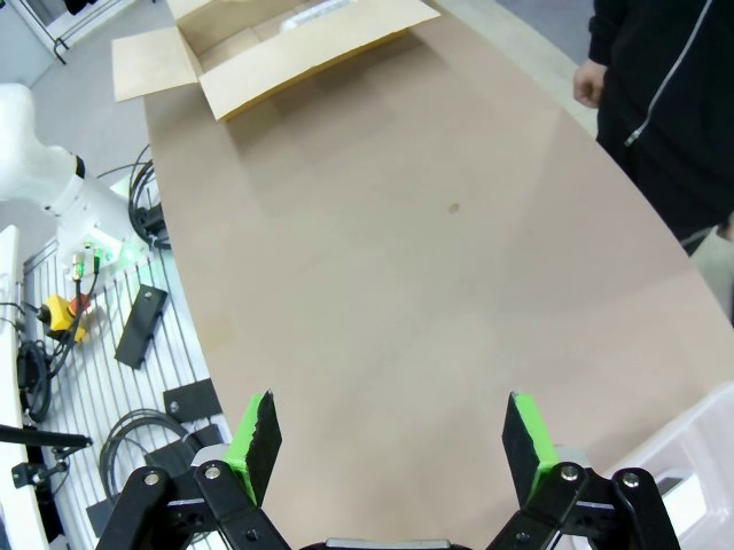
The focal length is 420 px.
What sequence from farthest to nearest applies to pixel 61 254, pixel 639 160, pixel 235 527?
pixel 61 254, pixel 639 160, pixel 235 527

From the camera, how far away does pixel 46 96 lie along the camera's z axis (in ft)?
7.14

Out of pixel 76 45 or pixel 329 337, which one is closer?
pixel 329 337

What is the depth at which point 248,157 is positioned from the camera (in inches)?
22.37

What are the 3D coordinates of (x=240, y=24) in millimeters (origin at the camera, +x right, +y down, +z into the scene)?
(-258, -504, 672)

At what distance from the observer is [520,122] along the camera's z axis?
0.52 m

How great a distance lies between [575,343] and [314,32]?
0.51m

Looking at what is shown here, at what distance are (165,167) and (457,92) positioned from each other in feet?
1.52

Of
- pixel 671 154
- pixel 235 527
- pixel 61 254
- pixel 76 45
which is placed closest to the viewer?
pixel 235 527

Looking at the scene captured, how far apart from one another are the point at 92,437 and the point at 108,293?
276 mm

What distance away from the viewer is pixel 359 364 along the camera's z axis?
445 millimetres

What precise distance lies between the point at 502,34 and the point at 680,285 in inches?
66.00

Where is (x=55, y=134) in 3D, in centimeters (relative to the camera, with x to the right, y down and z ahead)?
(-198.5, -93.5, 194.5)

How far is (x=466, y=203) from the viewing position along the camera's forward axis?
0.49m

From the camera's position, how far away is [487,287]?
0.45 m

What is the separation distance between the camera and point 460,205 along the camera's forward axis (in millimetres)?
492

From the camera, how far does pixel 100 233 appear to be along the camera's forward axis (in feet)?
2.13

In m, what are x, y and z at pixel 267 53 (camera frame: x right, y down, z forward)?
(-0.141, -0.310, 0.488)

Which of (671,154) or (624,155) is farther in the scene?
(624,155)

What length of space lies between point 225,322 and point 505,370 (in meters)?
0.33

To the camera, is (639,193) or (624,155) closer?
(639,193)

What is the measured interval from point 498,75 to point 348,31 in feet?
0.78

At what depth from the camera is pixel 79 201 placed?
1.905 feet
